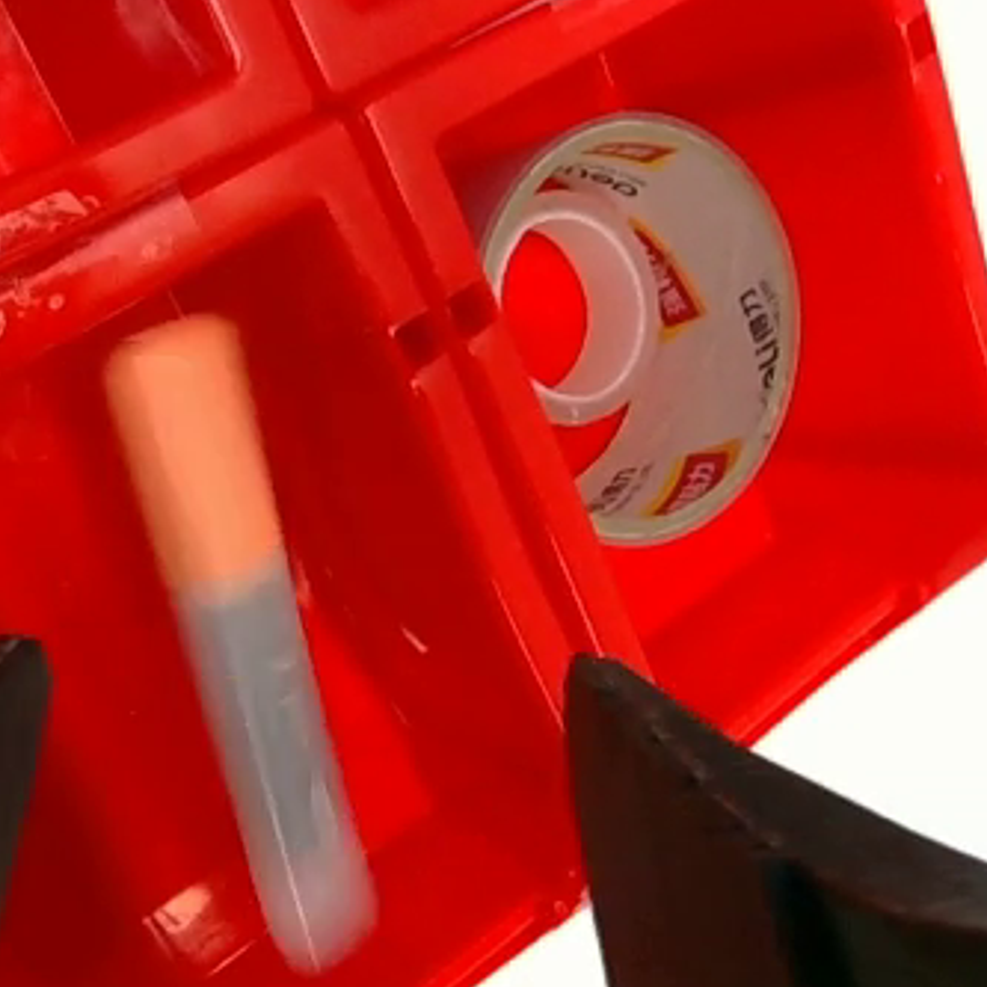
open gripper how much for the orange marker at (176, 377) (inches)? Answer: 0.8 in
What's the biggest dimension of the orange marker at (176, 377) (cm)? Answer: 12.4 cm
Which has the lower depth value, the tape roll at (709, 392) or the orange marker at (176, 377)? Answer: The orange marker
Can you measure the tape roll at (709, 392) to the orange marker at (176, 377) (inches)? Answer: 5.2 in
